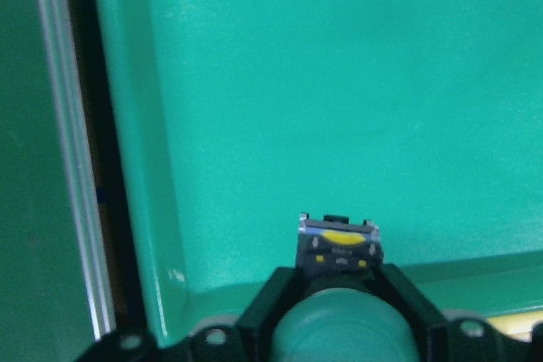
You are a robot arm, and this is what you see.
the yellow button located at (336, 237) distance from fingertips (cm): 1.8
